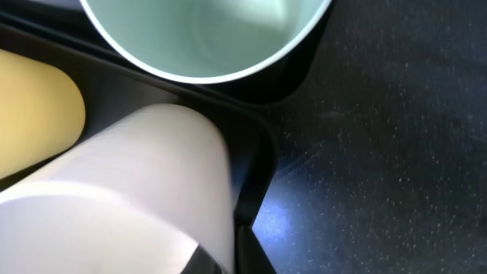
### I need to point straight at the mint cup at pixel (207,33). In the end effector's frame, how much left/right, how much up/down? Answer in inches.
Shift 0.6 in left and 2.5 in up.

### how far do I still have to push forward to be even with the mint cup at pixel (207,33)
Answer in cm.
Approx. 9.0 cm.

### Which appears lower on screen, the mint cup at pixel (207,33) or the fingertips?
In the image, the fingertips appear lower than the mint cup at pixel (207,33).

